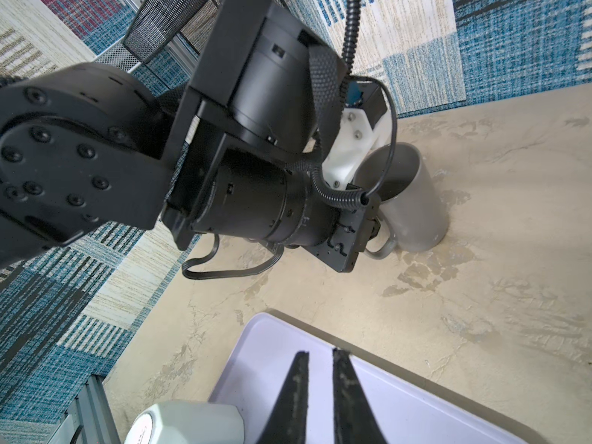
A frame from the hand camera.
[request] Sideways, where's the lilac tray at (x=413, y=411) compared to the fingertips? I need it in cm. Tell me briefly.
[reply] For the lilac tray at (x=413, y=411): 9.2 centimetres right.
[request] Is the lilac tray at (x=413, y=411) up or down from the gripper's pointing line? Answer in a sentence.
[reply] Shift down.
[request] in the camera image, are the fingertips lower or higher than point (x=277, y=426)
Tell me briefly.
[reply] The fingertips are higher in the camera image.
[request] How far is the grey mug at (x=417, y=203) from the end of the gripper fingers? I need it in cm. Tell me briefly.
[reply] Roughly 21.2 centimetres.
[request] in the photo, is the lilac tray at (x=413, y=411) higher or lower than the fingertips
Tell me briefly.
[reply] In the photo, the lilac tray at (x=413, y=411) appears lower than the fingertips.
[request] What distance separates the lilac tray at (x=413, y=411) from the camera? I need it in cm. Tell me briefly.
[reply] 24.5 centimetres, roughly.
